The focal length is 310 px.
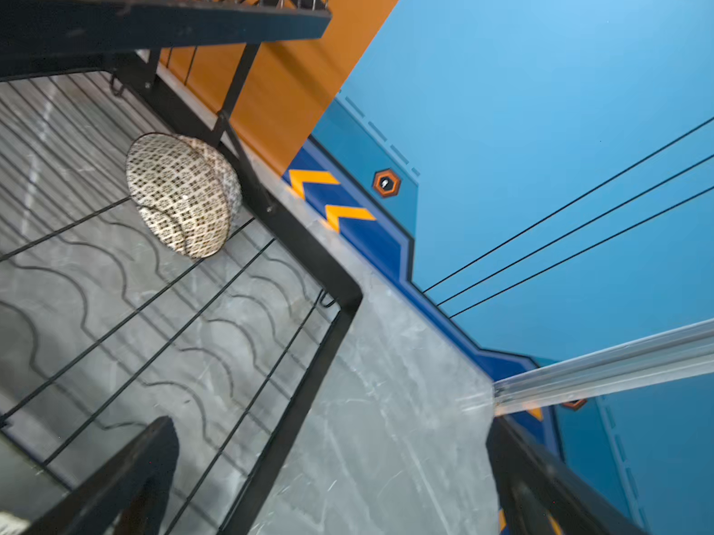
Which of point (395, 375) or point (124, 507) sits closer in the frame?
point (124, 507)

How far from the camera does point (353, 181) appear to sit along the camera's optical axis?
19.27 inches

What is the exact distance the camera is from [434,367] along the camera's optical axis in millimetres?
524

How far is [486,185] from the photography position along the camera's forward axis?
1.432 feet

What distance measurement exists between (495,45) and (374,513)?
19.83 inches

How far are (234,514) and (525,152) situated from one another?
0.472 metres

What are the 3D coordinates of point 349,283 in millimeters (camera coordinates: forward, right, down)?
(389, -12, 19)

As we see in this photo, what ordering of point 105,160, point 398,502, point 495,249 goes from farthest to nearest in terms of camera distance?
point 495,249 → point 398,502 → point 105,160

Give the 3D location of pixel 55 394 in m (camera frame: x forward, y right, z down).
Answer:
(0.215, -0.224, 0.089)

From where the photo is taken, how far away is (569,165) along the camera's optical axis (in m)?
0.395

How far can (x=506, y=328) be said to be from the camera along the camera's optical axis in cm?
57.2

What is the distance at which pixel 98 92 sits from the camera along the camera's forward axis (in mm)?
340

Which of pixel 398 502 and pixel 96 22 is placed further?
pixel 398 502

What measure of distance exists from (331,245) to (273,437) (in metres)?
0.286

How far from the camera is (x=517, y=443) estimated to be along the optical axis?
0.286 feet

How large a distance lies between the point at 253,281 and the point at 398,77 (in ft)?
0.993

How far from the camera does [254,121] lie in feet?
1.563
